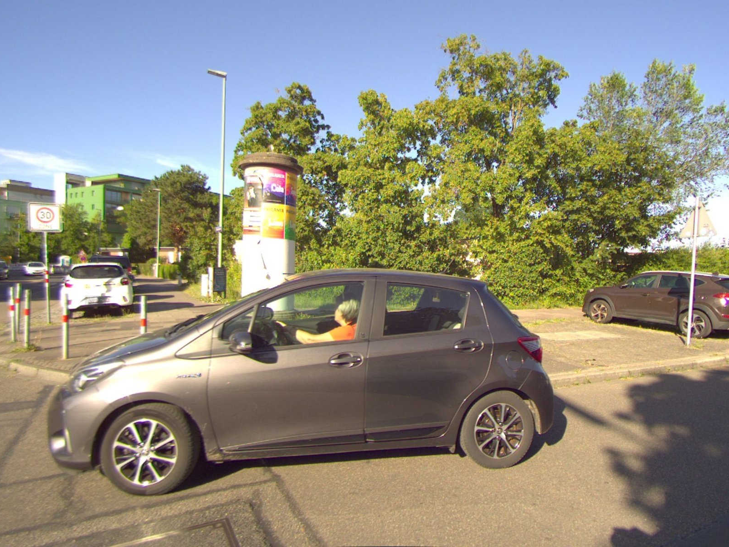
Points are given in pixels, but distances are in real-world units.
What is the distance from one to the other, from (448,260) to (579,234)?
5.66 meters

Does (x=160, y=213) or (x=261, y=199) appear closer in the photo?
(x=261, y=199)

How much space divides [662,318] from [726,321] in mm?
1467

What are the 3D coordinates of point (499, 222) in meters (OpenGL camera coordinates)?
(5.24, 1.90, -17.13)

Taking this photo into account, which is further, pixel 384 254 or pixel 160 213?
pixel 160 213

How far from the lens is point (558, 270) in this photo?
17.8m

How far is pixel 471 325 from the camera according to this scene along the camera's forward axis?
155 inches

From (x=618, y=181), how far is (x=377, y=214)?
11544mm

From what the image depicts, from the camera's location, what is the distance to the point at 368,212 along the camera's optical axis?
55.0ft

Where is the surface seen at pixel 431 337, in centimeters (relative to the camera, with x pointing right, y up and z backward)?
(50, -46, -332)

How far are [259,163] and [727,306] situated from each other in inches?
471

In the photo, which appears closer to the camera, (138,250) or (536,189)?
(536,189)

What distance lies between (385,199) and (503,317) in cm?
1586

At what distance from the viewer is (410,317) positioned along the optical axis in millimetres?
3357

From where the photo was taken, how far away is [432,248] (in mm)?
17724

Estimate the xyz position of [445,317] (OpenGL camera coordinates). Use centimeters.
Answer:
(86, -45, -471)

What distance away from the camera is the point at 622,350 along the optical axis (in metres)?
8.10

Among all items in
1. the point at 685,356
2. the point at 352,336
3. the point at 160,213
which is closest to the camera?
the point at 352,336

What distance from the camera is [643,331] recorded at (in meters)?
10.6

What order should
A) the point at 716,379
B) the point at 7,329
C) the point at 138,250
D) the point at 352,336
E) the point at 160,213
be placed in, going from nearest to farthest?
the point at 352,336
the point at 716,379
the point at 7,329
the point at 160,213
the point at 138,250

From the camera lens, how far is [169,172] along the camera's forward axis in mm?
52903

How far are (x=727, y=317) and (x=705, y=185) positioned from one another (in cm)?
965

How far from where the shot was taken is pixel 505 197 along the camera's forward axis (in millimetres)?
18294
